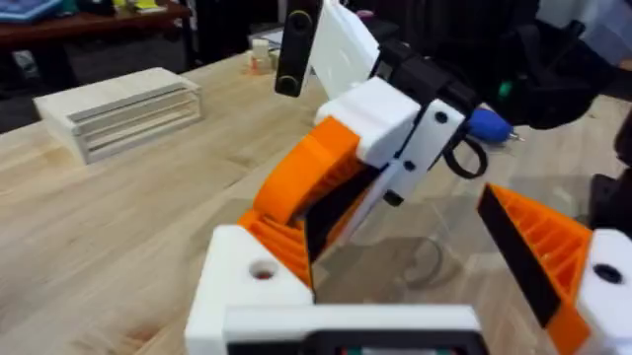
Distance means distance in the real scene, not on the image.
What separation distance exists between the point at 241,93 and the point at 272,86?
65mm

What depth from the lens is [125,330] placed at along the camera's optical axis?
288 millimetres

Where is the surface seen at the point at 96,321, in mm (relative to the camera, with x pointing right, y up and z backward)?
(-176, -114, -291)

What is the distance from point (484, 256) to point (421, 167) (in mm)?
224

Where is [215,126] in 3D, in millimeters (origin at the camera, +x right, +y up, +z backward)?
(-149, 83, -549)

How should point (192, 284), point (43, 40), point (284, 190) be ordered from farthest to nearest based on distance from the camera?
point (43, 40) > point (192, 284) > point (284, 190)

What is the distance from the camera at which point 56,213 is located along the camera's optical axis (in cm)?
38.3

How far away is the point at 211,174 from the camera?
1.498 ft

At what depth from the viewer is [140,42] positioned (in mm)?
3299

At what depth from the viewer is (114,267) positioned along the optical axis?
0.334 meters

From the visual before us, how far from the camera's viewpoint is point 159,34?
3478 millimetres

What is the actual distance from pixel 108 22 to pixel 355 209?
141.3 centimetres

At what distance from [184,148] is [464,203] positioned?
1.237 ft

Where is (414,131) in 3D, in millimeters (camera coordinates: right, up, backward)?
(57, 28, -201)

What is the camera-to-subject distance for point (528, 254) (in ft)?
0.440

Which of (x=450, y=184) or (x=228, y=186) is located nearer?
(x=228, y=186)

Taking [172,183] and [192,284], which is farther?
[172,183]

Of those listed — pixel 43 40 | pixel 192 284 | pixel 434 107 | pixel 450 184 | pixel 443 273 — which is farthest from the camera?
pixel 43 40

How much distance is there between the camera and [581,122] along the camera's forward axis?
659mm

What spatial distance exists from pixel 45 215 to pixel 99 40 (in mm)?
3479

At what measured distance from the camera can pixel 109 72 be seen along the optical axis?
275.5 centimetres

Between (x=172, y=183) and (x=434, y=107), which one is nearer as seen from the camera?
(x=434, y=107)
